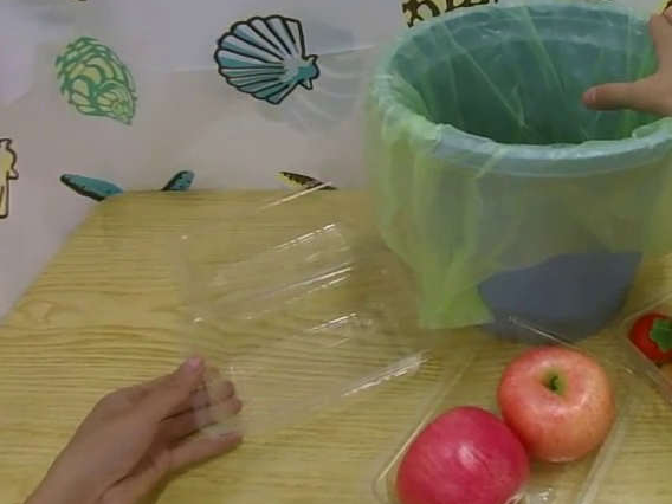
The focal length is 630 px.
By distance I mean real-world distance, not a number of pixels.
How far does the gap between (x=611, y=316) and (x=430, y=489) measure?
231mm

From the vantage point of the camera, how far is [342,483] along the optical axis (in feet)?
1.534

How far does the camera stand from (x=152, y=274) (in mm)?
662

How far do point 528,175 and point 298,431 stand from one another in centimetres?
28.9

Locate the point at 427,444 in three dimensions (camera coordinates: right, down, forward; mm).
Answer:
(56, 126, 390)

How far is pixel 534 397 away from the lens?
402 millimetres

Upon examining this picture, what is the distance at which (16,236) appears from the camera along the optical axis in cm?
67.5

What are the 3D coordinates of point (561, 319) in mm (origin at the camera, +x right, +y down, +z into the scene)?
(177, 62, 483)

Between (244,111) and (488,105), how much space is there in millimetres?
257

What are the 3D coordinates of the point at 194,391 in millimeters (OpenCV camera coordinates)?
(-88, 101, 471)

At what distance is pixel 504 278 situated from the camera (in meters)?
0.460

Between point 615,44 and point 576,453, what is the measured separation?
33.1cm

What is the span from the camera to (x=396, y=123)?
1.187 ft

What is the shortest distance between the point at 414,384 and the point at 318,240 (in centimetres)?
21.3

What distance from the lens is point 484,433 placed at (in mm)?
385

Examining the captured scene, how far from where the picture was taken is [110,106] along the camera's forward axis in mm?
679

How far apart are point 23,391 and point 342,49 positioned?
0.402 meters

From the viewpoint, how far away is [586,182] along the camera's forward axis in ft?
1.069
